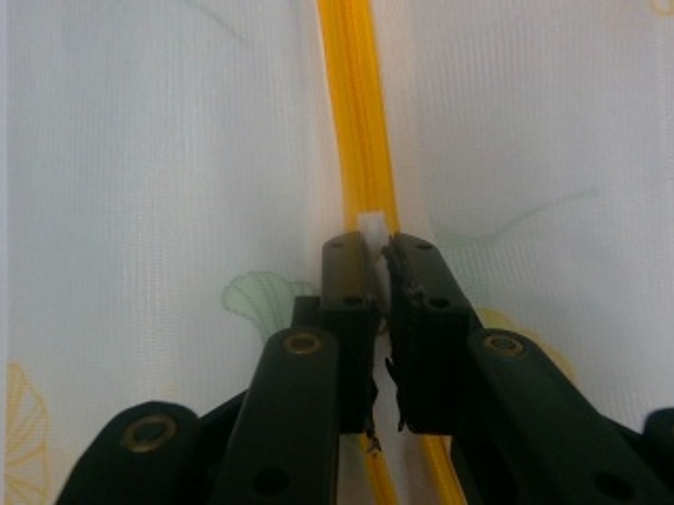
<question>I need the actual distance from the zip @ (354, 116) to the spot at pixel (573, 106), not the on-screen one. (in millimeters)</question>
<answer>71 mm.</answer>
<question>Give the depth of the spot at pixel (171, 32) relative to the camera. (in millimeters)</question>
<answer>123 mm.</answer>
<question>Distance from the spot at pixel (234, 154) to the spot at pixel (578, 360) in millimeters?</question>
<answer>94 mm.</answer>
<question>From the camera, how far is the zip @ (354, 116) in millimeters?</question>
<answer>106 mm.</answer>
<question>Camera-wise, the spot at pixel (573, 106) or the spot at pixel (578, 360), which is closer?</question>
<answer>The spot at pixel (578, 360).</answer>
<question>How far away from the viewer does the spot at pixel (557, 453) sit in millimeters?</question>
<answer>51 mm.</answer>
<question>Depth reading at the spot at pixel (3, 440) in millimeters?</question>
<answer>119 mm.</answer>
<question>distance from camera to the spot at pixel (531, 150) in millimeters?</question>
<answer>112 mm.</answer>
